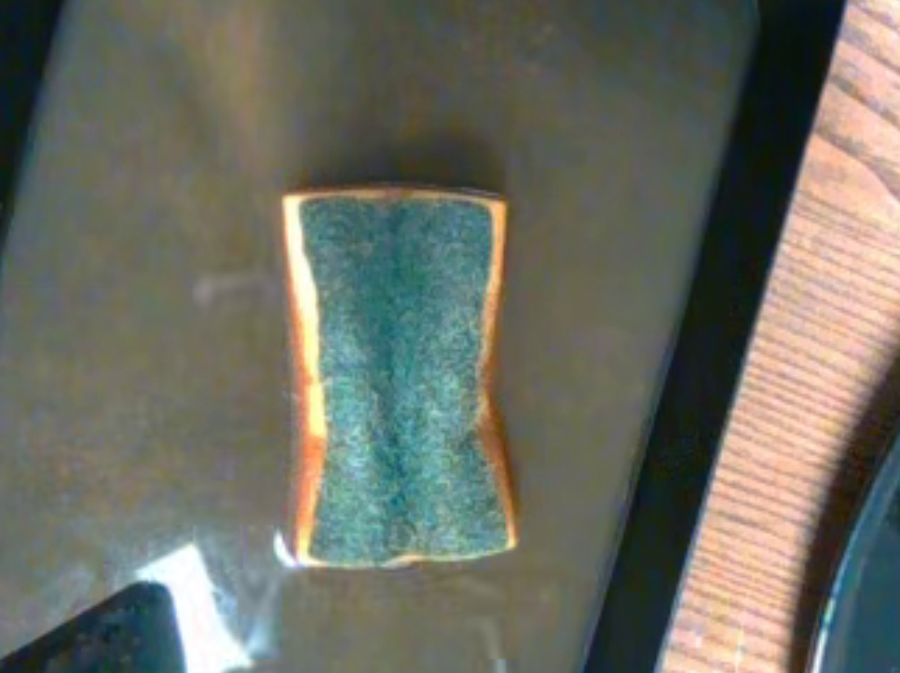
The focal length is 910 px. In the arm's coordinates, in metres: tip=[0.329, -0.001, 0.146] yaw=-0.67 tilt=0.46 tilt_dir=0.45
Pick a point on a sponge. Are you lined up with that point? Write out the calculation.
Sponge: pixel (401, 378)
Where the gripper would land: (435, 422)
Gap right in the image: about -0.008 m
Gap up in the image: about 0.012 m
Image right, in the arm's axes = (cos(yaw), sin(yaw)) = (cos(-0.67), sin(-0.67)) = (0.784, -0.621)
Image up, in the arm's axes = (-sin(yaw), cos(yaw)) = (0.621, 0.784)
Move = gap right * image right + gap up * image up = -0.008 * (0.784, -0.621) + 0.012 * (0.621, 0.784) = (0.001, 0.014) m
Target = tip + move = (0.329, -0.001) + (0.001, 0.014) = (0.330, 0.013) m
Length of the move = sqrt(0.001^2 + 0.014^2) = 0.014 m
Lined up (within 0.02 m)? 0.014 < 0.02, so yes
